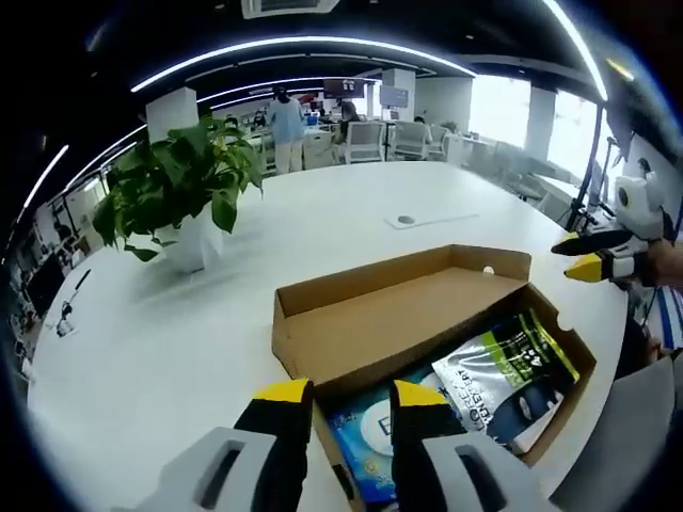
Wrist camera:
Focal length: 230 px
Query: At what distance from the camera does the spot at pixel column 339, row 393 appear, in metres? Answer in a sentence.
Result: Along the camera's viewing axis, the spot at pixel column 339, row 393 is 0.171 m out.
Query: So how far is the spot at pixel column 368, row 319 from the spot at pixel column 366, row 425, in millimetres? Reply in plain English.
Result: Straight-line distance, the spot at pixel column 368, row 319 to the spot at pixel column 366, row 425: 113 mm.
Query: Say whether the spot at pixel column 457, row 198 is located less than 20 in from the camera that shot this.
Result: no
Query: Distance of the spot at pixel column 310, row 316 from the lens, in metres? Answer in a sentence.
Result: The spot at pixel column 310, row 316 has a depth from the camera of 0.277 m.
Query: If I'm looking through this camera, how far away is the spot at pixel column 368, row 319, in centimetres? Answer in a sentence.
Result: Looking through the camera, the spot at pixel column 368, row 319 is about 24.3 cm away.
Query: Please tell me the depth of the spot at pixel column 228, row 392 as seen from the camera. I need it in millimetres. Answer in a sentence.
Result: The spot at pixel column 228, row 392 is at a depth of 220 mm.
